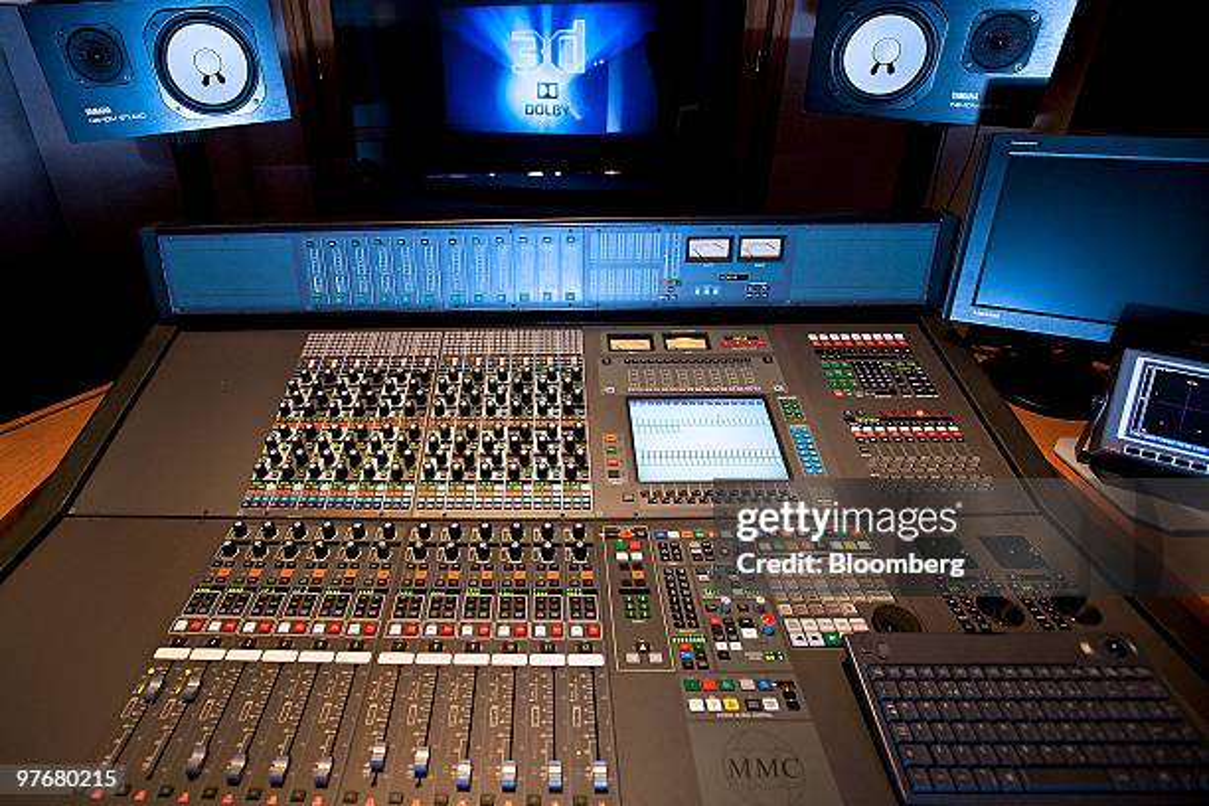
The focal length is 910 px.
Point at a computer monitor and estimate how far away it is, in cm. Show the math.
Pixel: (1083, 234)
Endpoints: (959, 261), (1208, 206)
Apparent span = sqrt((1208 - 959)^2 + (261 - 206)^2) = 255 px
True span ≈ 38.3 cm
Distance from the camera = focal length * true span / apparent span = 910 * 38.3 / 255 = 136.7 cm
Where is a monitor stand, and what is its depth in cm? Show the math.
Pixel: (1047, 378)
Endpoints: (984, 364), (1103, 390)
Apparent span = sqrt((1103 - 984)^2 + (390 - 364)^2) = 122 px
True span ≈ 20.2 cm
Distance from the camera = focal length * true span / apparent span = 910 * 20.2 / 122 = 150.7 cm
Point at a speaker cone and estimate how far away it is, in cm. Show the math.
Pixel: (206, 64)
Endpoints: (166, 24), (245, 101)
Apparent span = sqrt((245 - 166)^2 + (101 - 24)^2) = 110 px
True span ≈ 16.4 cm
Distance from the camera = focal length * true span / apparent span = 910 * 16.4 / 110 = 135.7 cm
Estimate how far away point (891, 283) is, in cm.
142.7
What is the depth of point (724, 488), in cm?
116.1
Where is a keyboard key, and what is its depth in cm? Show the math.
Pixel: (1067, 781)
Endpoints: (1022, 777), (1111, 781)
Apparent span = sqrt((1111 - 1022)^2 + (781 - 777)^2) = 89 px
True span ≈ 8.5 cm
Distance from the camera = focal length * true span / apparent span = 910 * 8.5 / 89 = 86.9 cm
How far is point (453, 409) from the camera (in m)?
1.265
